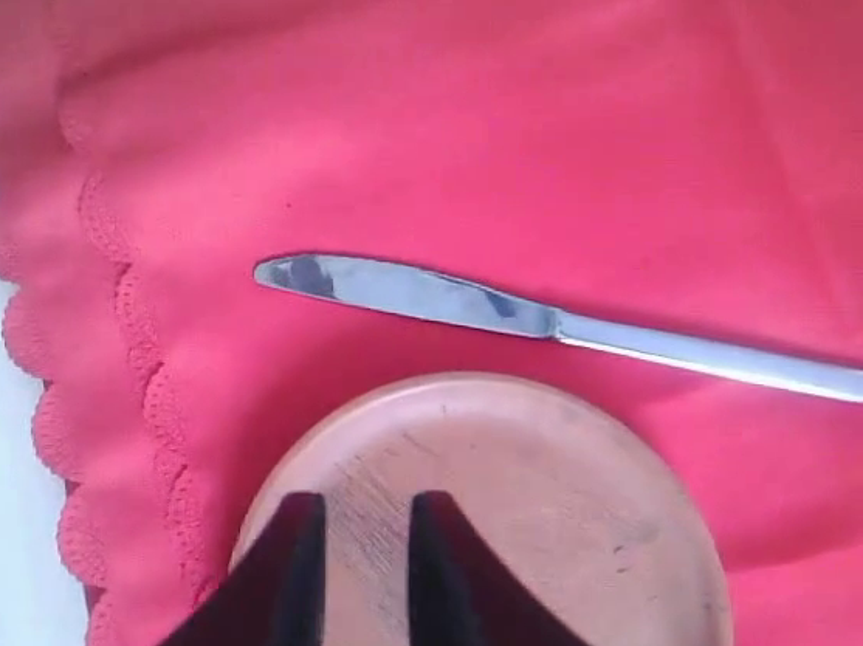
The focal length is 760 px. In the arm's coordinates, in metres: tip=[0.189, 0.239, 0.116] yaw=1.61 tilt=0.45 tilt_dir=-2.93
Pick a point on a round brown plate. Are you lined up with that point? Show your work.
Round brown plate: pixel (569, 536)
Spot straight below the gripper: (390, 476)
Error right in the image: about 0.053 m
Error up in the image: about -0.016 m
Image right, in the arm's axes = (cos(yaw), sin(yaw)) = (cos(1.61), sin(1.61)) = (-0.039, 0.999)
Image up, in the arm's axes = (-sin(yaw), cos(yaw)) = (-0.999, -0.039)
Move = error right * image right + error up * image up = 0.053 * (-0.039, 0.999) + (-0.016) * (-0.999, -0.039) = (0.014, 0.054) m
New position = tip + move = (0.189, 0.239) + (0.014, 0.054) = (0.203, 0.293) m
Distance to move = sqrt(0.014^2 + 0.054^2) = 0.056 m
Lined up (within 0.02 m)? 0.056 >= 0.02, so no
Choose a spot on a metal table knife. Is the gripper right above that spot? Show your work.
Metal table knife: pixel (414, 295)
Spot straight below the gripper: (390, 476)
Error right in the image: about 0.006 m
Error up in the image: about 0.059 m
Image right, in the arm's axes = (cos(yaw), sin(yaw)) = (cos(1.61), sin(1.61)) = (-0.039, 0.999)
Image up, in the arm's axes = (-sin(yaw), cos(yaw)) = (-0.999, -0.039)
Move = error right * image right + error up * image up = 0.006 * (-0.039, 0.999) + 0.059 * (-0.999, -0.039) = (-0.059, 0.004) m
New position = tip + move = (0.189, 0.239) + (-0.059, 0.004) = (0.130, 0.243) m
Distance to move = sqrt((-0.059)^2 + 0.004^2) = 0.059 m
Lined up (within 0.02 m)? 0.059 >= 0.02, so no
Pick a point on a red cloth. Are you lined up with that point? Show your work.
Red cloth: pixel (493, 118)
Spot straight below the gripper: (390, 476)
Error right in the image: about 0.033 m
Error up in the image: about 0.123 m
Image right, in the arm's axes = (cos(yaw), sin(yaw)) = (cos(1.61), sin(1.61)) = (-0.039, 0.999)
Image up, in the arm's axes = (-sin(yaw), cos(yaw)) = (-0.999, -0.039)
Move = error right * image right + error up * image up = 0.033 * (-0.039, 0.999) + 0.123 * (-0.999, -0.039) = (-0.124, 0.028) m
New position = tip + move = (0.189, 0.239) + (-0.124, 0.028) = (0.065, 0.267) m
Distance to move = sqrt((-0.124)^2 + 0.028^2) = 0.127 m
Lined up (within 0.02 m)? 0.127 >= 0.02, so no
